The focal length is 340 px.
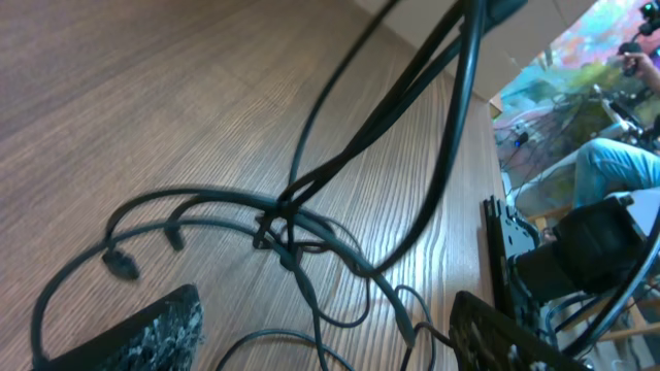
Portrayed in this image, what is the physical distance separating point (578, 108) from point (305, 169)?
96.70 inches

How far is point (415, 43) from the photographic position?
0.795m

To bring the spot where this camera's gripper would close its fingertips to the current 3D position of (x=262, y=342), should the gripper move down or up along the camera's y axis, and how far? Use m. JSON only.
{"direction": "down", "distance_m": 0.086}

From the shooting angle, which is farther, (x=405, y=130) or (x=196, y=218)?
(x=405, y=130)

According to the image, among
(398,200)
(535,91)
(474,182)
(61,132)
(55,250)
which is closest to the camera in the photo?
(55,250)

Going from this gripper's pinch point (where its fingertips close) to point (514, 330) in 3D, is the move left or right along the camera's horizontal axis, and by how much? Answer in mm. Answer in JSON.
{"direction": "right", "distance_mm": 39}

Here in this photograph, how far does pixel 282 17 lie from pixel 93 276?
0.478m

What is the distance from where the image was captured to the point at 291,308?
0.929 feet

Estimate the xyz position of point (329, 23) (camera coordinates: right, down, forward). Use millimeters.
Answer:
(-2, -308, 627)

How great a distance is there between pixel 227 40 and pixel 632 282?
52.5 centimetres

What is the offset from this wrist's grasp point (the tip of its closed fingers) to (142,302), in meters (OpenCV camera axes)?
(-0.130, 0.047, 0.135)

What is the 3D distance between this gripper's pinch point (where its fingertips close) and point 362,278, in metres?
0.251

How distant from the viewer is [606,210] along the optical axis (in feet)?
1.124

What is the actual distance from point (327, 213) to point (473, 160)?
0.378 m

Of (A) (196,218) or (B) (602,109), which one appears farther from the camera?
(B) (602,109)

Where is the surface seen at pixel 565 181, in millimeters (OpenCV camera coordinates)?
(1399, -27, 1973)

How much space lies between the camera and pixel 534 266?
1.321 feet

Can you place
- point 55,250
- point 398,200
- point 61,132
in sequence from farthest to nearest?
point 398,200 → point 61,132 → point 55,250

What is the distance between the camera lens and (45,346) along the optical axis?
19.4cm

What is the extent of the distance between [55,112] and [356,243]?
29.5 centimetres

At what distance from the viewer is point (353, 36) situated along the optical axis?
646mm

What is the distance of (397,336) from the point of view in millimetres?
321

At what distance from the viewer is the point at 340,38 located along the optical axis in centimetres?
61.4

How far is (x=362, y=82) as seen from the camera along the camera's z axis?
56.1 cm

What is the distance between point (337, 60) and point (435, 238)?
331 millimetres

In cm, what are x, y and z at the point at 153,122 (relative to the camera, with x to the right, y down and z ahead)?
(-16.8, -6.1, 31.5)
